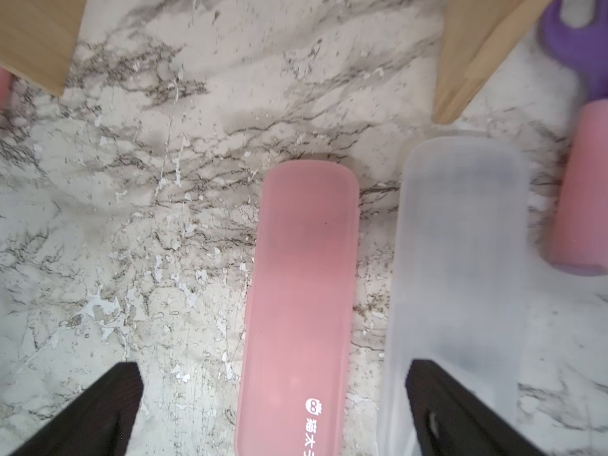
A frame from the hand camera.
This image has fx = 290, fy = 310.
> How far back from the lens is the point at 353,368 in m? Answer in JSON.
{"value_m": 0.225}
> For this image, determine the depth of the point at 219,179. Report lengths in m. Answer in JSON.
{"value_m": 0.249}
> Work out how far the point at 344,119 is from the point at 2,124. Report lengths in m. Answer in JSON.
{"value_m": 0.391}
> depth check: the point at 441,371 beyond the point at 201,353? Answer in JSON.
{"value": false}
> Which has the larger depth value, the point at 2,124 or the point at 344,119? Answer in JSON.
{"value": "point at 2,124"}
